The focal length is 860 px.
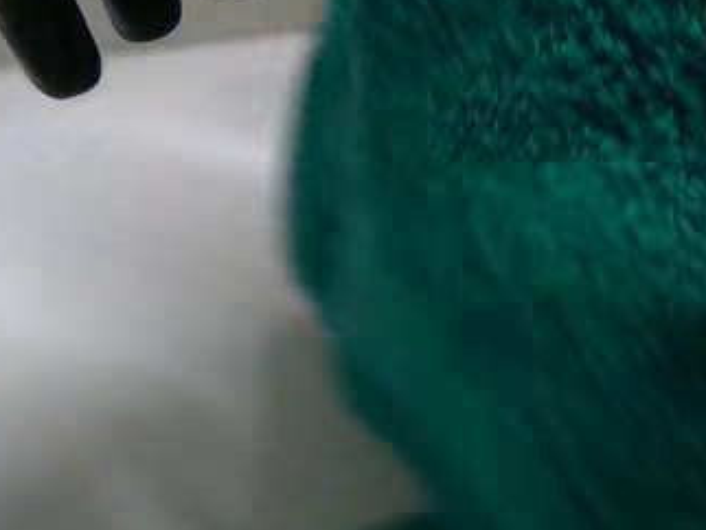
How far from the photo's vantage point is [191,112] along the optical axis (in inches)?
21.60

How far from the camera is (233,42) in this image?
85.2 centimetres

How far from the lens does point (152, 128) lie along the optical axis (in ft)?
1.668

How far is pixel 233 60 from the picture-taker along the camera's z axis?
74.2 cm
